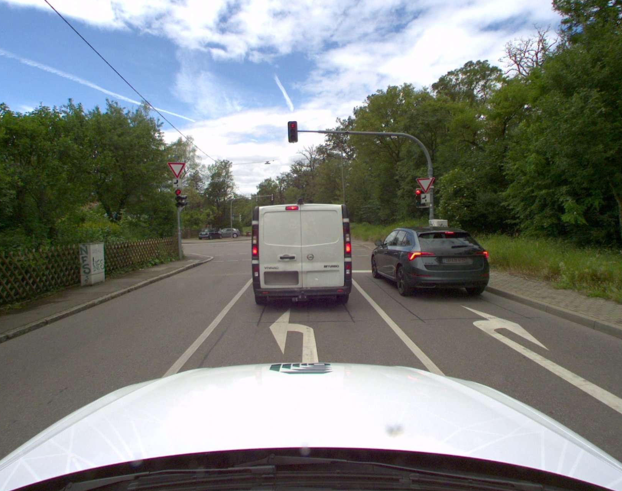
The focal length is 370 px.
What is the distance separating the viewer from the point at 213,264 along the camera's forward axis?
15.9 metres

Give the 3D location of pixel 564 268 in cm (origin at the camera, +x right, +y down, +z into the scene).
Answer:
(546, 47, 833)

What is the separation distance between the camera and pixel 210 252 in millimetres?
23349

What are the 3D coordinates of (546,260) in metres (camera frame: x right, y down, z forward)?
(5.63, 0.34, 9.24)

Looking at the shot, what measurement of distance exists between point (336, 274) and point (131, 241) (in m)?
10.3

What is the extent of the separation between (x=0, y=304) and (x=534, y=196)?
19788mm

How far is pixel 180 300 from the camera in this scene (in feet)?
26.1

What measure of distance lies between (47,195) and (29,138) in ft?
8.52

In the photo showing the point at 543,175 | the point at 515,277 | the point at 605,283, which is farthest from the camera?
the point at 543,175

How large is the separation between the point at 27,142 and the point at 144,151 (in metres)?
10.0

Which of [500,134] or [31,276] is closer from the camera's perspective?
[31,276]

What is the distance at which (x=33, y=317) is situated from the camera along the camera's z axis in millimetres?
6427

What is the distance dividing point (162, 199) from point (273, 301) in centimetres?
1311

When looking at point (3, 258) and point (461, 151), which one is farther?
point (461, 151)

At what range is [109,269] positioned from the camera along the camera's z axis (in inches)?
439

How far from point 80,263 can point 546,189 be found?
15767 mm

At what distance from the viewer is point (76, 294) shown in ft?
28.3

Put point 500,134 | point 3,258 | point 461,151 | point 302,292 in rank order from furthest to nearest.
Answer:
point 461,151 > point 500,134 > point 3,258 > point 302,292

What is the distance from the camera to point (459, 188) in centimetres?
2085

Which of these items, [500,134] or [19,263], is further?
[500,134]

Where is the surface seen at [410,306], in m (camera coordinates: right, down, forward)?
(1.83, 1.10, 7.11)

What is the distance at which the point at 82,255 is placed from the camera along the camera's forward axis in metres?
9.54

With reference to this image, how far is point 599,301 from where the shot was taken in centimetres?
664
